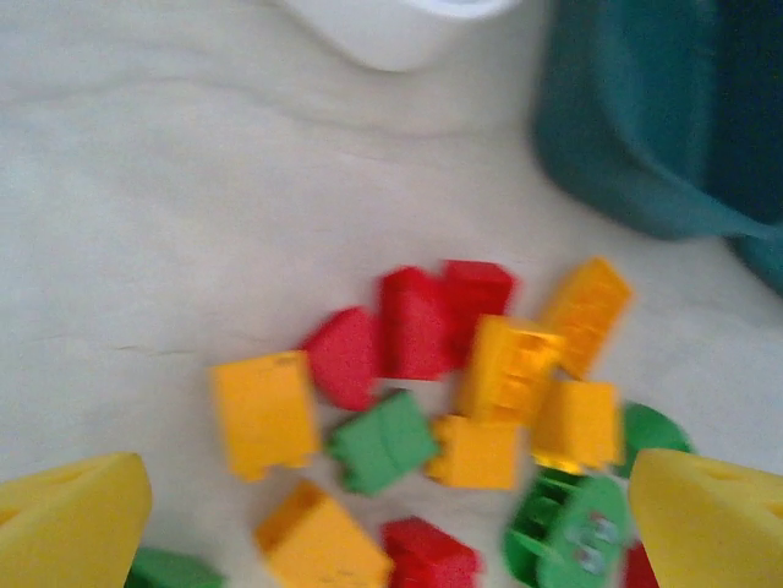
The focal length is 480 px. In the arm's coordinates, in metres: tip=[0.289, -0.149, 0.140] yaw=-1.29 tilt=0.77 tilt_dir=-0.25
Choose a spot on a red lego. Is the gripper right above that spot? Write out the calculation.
Red lego: at (340, 349)
Spot straight below the gripper: (279, 437)
Offset right in the image ~ 0.023 m
Offset up in the image ~ 0.032 m
Image right, in the arm's axes = (cos(yaw), sin(yaw)) = (cos(-1.29), sin(-1.29)) = (0.277, -0.961)
Image up, in the arm's axes = (-sin(yaw), cos(yaw)) = (0.961, 0.277)
Move = offset right * image right + offset up * image up = 0.023 * (0.277, -0.961) + 0.032 * (0.961, 0.277) = (0.037, -0.013) m
New position = tip + move = (0.289, -0.149) + (0.037, -0.013) = (0.326, -0.162) m
Length of the move = sqrt(0.037**2 + (-0.013)**2) = 0.039 m
Lined up (within 0.02 m)? 0.039 >= 0.02, so no
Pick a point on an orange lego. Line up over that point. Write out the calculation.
Orange lego: at (262, 392)
Spot straight below the gripper: (279, 437)
Offset right in the image ~ -0.007 m
Offset up in the image ~ 0.017 m
Image right, in the arm's axes = (cos(yaw), sin(yaw)) = (cos(-1.29), sin(-1.29)) = (0.277, -0.961)
Image up, in the arm's axes = (-sin(yaw), cos(yaw)) = (0.961, 0.277)
Move = offset right * image right + offset up * image up = -0.007 * (0.277, -0.961) + 0.017 * (0.961, 0.277) = (0.014, 0.011) m
New position = tip + move = (0.289, -0.149) + (0.014, 0.011) = (0.303, -0.138) m
Length of the move = sqrt(0.014**2 + 0.011**2) = 0.018 m
Lined up to begin with (within 0.02 m)? 0.018 < 0.02, so yes
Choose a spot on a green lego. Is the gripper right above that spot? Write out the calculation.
Green lego: at (387, 441)
Spot straight below the gripper: (279, 437)
Offset right in the image ~ 0.050 m
Offset up in the image ~ -0.005 m
Image right, in the arm's axes = (cos(yaw), sin(yaw)) = (cos(-1.29), sin(-1.29)) = (0.277, -0.961)
Image up, in the arm's axes = (-sin(yaw), cos(yaw)) = (0.961, 0.277)
Move = offset right * image right + offset up * image up = 0.050 * (0.277, -0.961) + (-0.005) * (0.961, 0.277) = (0.009, -0.049) m
New position = tip + move = (0.289, -0.149) + (0.009, -0.049) = (0.298, -0.198) m
Length of the move = sqrt(0.009**2 + (-0.049)**2) = 0.050 m
Lined up (within 0.02 m)? 0.050 >= 0.02, so no
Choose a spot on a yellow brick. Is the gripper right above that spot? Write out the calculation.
Yellow brick: at (311, 544)
Spot straight below the gripper: (279, 437)
Offset right in the image ~ 0.013 m
Offset up in the image ~ -0.038 m
Image right, in the arm's axes = (cos(yaw), sin(yaw)) = (cos(-1.29), sin(-1.29)) = (0.277, -0.961)
Image up, in the arm's axes = (-sin(yaw), cos(yaw)) = (0.961, 0.277)
Move = offset right * image right + offset up * image up = 0.013 * (0.277, -0.961) + (-0.038) * (0.961, 0.277) = (-0.033, -0.023) m
New position = tip + move = (0.289, -0.149) + (-0.033, -0.023) = (0.256, -0.172) m
Length of the move = sqrt((-0.033)**2 + (-0.023)**2) = 0.040 m
Lined up (within 0.02 m)? 0.040 >= 0.02, so no
